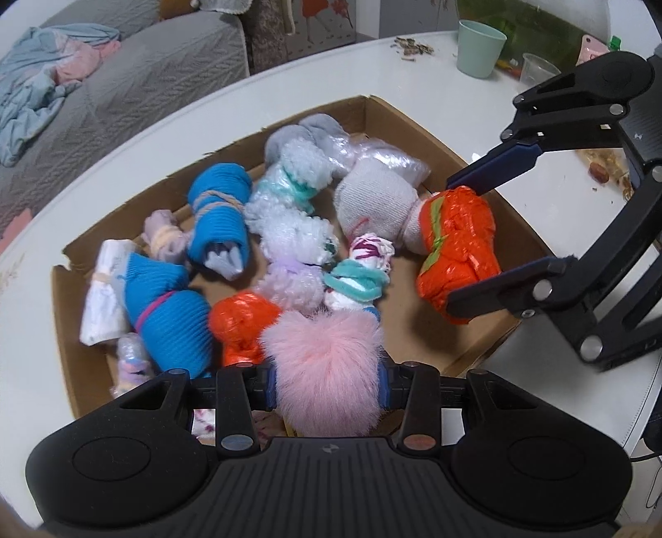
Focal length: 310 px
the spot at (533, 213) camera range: 21.7 cm.
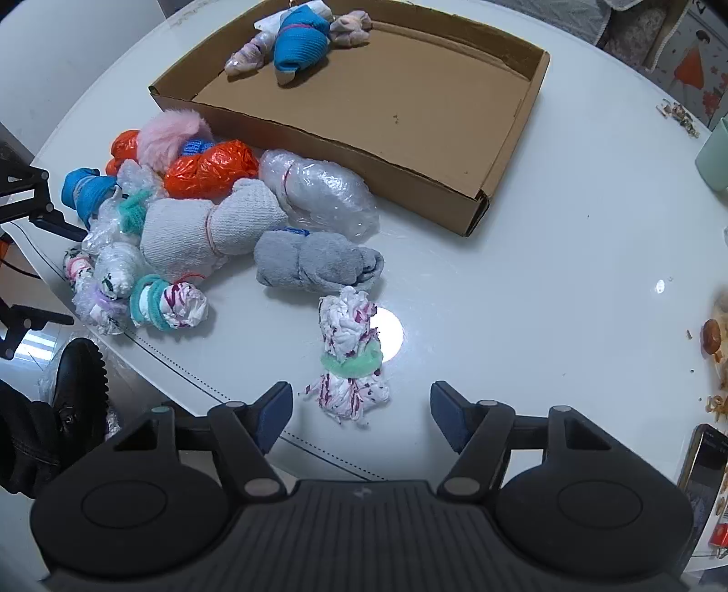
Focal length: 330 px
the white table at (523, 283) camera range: 16.7 cm.
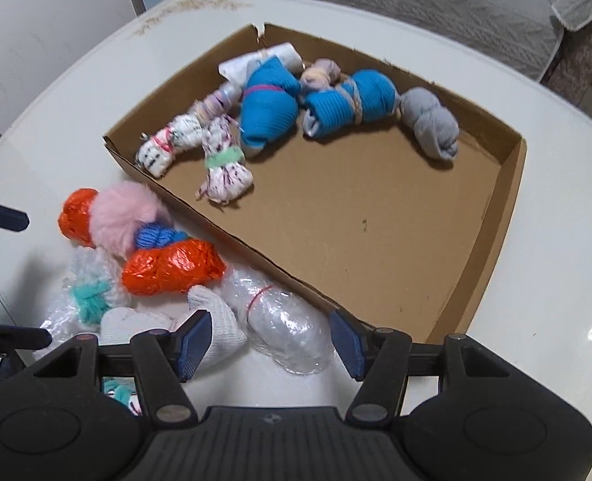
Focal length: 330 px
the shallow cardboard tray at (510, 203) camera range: 18.2 cm.
